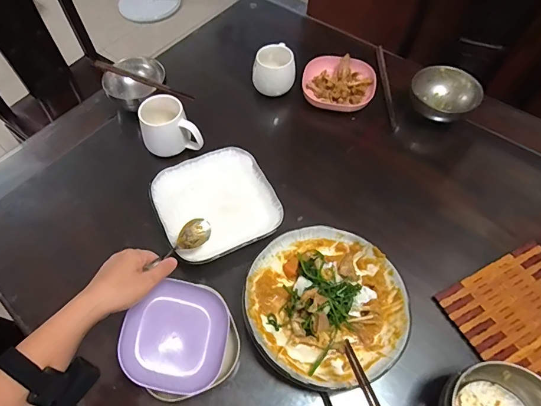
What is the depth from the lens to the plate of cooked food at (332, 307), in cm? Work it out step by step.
Edges: (243, 309), (410, 309)
True size across the line of sight ≈ 24.0 cm
Apparent size = 410 - 243 = 167 px
Focal length ≈ 380 px
Depth = focal length · true size / apparent size = 380 · 24.0 / 167 = 54.6 cm
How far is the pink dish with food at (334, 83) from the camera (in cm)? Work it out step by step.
Edges: (301, 83), (376, 83)
True size across the line of sight ≈ 15.8 cm
Apparent size = 376 - 301 = 75 px
Depth = focal length · true size / apparent size = 380 · 15.8 / 75 = 80.1 cm
